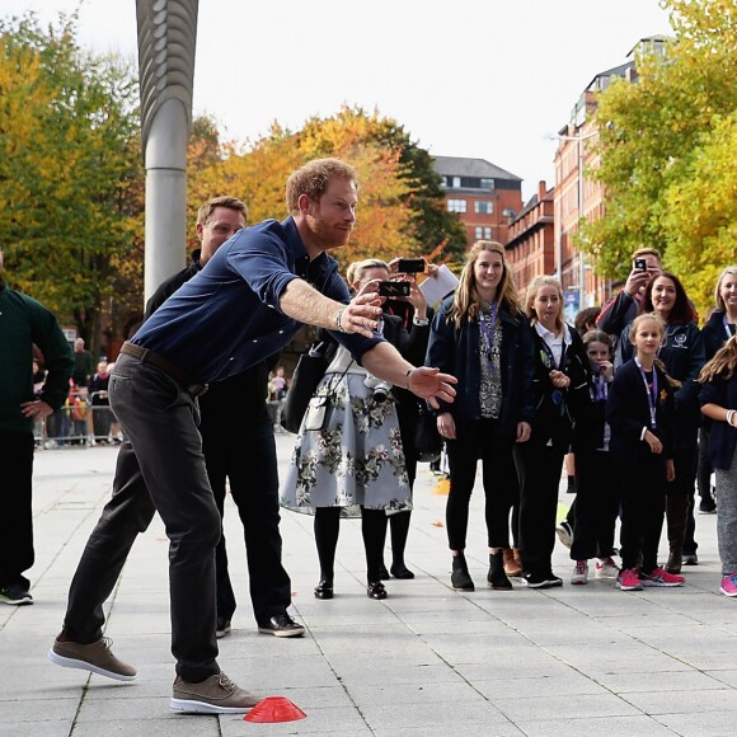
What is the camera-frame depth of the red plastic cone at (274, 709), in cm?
517.6
